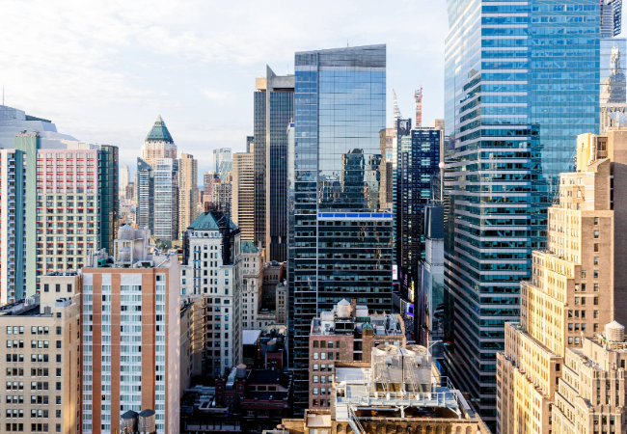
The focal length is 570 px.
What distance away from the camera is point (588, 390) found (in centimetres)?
7831

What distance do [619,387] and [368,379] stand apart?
114 ft

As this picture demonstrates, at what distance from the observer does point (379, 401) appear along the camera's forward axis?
2566 inches

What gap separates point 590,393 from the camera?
77.8 meters

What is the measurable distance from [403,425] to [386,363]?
29.3ft

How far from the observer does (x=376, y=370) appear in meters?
68.4

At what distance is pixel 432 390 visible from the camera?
68.1 meters

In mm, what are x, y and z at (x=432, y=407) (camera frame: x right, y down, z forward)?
(13736, 21967, 65250)

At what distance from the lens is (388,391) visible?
66.1 m

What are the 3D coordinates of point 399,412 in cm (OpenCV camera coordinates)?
(982, 2222, 6438)

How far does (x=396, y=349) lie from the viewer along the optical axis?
76812mm

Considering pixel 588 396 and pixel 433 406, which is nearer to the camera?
pixel 433 406

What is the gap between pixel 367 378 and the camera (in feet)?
243

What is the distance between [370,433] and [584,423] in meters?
34.3

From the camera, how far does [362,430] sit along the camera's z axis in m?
61.2

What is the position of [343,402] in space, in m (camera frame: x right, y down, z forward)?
(3.56, 21.74, 66.25)

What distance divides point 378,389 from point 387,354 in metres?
6.40

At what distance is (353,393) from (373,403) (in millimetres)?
3870

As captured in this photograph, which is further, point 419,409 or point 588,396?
point 588,396

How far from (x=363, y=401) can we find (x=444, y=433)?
31.3ft
